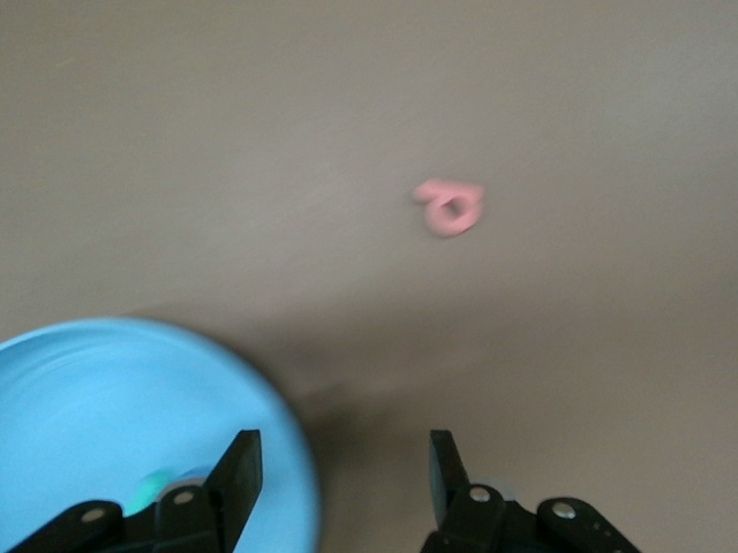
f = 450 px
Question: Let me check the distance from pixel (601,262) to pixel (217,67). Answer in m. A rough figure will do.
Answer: 0.23 m

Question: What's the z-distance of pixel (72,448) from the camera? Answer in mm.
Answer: 229 mm

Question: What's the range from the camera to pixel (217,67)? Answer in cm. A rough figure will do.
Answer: 23 cm

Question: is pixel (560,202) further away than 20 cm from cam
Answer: yes

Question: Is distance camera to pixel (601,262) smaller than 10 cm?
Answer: no

